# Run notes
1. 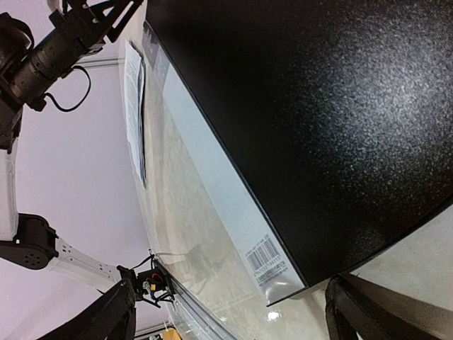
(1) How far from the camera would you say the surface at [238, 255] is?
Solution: About 17.9 cm.
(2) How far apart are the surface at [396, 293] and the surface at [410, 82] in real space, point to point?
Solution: About 7.5 cm.
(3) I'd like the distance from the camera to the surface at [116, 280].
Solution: About 48.6 cm.
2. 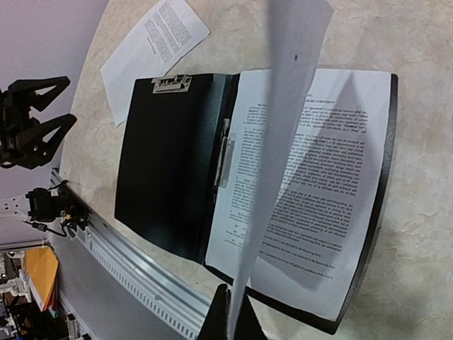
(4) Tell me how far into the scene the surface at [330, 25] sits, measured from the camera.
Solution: About 29.0 cm.
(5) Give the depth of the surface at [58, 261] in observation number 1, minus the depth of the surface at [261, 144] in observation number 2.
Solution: 5.1 cm.
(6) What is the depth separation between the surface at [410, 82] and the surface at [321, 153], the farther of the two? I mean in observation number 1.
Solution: About 3.4 cm.
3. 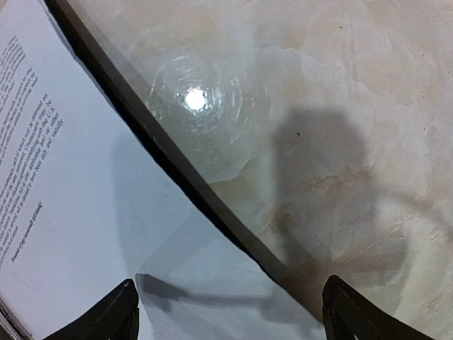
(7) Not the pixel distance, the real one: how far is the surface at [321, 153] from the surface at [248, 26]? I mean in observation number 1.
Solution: About 7.5 cm.
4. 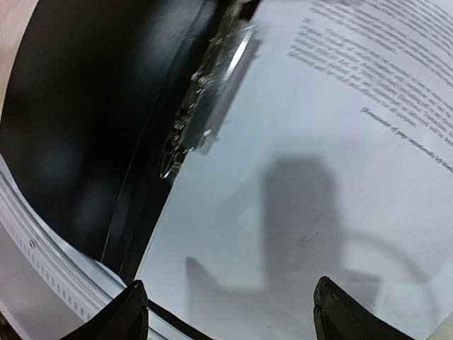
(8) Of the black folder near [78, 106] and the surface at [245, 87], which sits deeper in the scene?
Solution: The black folder near [78, 106].
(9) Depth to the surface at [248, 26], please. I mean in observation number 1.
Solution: About 11.0 cm.
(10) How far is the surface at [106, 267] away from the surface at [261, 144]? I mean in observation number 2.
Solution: About 49.6 cm.
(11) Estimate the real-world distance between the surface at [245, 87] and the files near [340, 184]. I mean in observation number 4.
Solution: About 7.4 cm.
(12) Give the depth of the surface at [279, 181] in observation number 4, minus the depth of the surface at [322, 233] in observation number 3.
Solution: 3.0 cm.
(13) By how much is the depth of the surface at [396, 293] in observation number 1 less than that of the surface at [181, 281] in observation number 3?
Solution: 4.3 cm.
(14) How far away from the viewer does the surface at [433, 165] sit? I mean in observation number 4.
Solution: About 10.2 cm.
